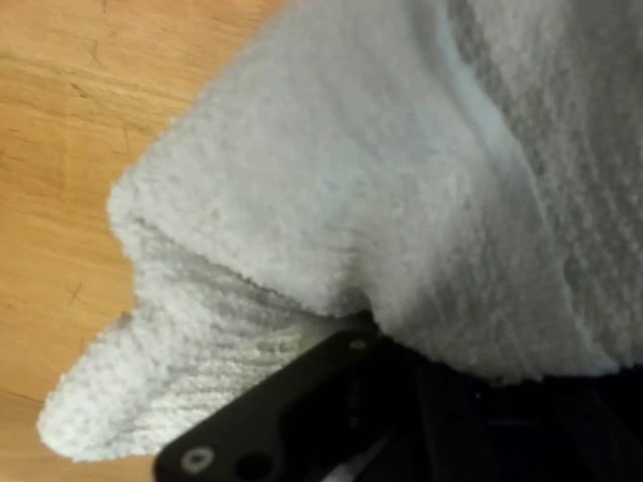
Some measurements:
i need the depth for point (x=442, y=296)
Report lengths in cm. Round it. 10 centimetres.
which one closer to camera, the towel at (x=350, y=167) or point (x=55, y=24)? The towel at (x=350, y=167).
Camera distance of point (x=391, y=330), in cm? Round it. 11 centimetres.
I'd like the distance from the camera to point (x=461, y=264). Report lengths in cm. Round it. 10 centimetres.
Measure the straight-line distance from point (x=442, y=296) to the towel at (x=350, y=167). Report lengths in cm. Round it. 3 centimetres.
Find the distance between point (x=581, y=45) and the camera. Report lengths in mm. 97 millimetres.
